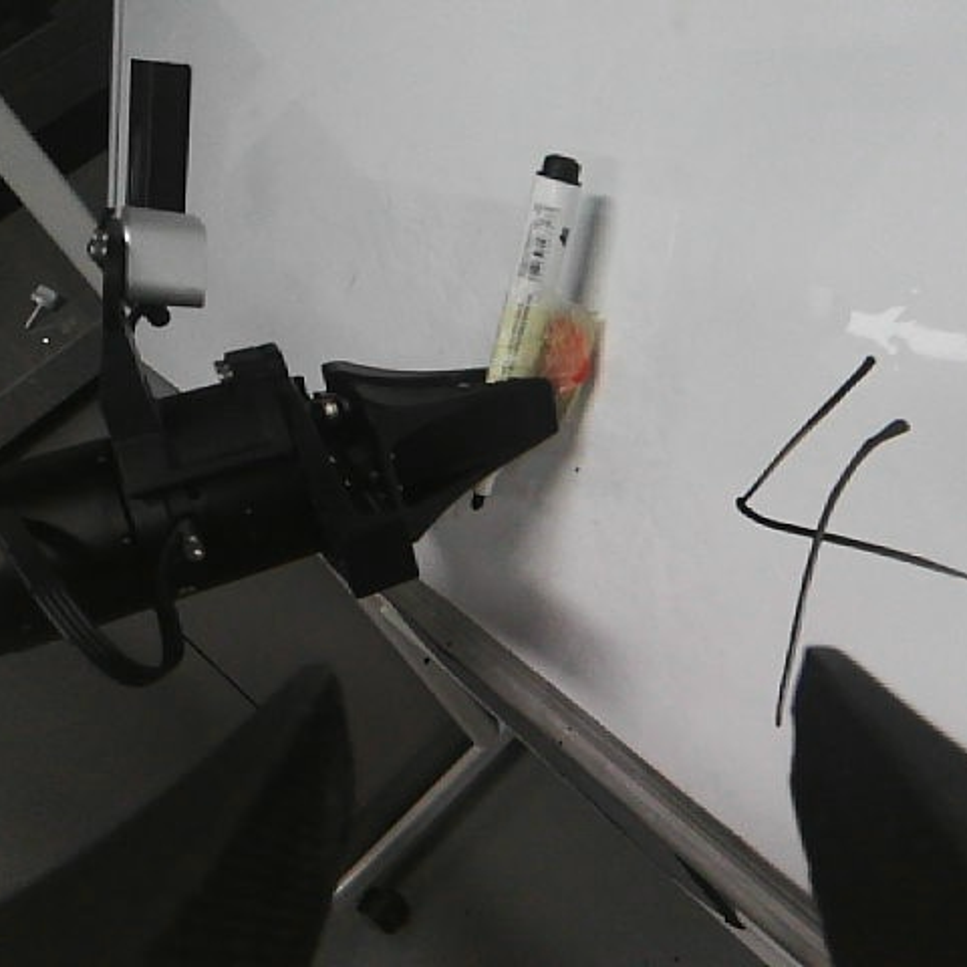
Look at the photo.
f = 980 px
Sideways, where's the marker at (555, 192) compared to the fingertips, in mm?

Left 2 mm.

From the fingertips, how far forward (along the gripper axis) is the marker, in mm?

Around 235 mm.

